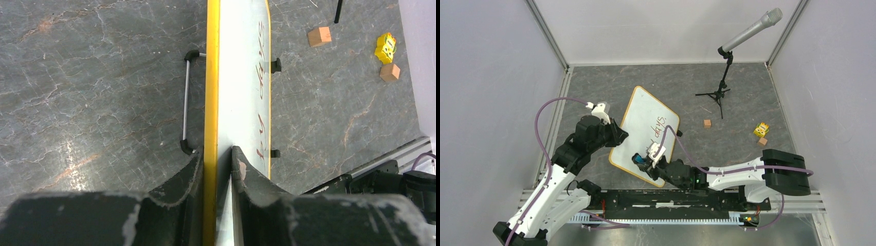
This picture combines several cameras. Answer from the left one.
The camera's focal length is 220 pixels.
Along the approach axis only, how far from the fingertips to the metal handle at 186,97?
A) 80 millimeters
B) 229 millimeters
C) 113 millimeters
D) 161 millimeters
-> D
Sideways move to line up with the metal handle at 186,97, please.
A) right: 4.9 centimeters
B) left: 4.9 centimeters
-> B
